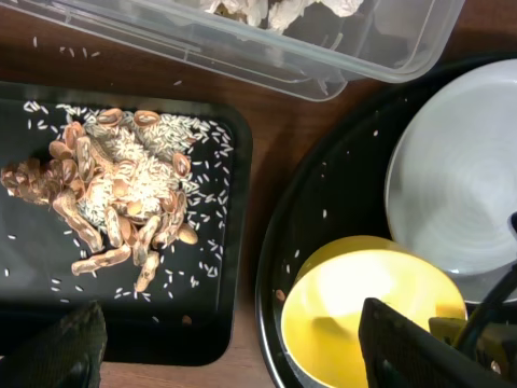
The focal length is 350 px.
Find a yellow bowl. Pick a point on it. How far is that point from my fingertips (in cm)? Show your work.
Where the fingertips would meet: at (231, 318), depth ≈ 9.5 cm
Yellow bowl: at (360, 268), depth ≈ 27.5 cm
Ahead = object depth − fingertip depth = 27.5 − 9.5 = 18.0 cm
Right of the fingertips ≈ 9.9 cm
Down from the fingertips ≈ 2.5 cm
Total distance = √(ahead² + right² + down²) = √(18.0² + 9.9² + 2.5²) = 20.7 cm
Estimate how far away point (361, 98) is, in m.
0.27
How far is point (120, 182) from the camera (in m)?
0.25
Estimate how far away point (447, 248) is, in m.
0.29
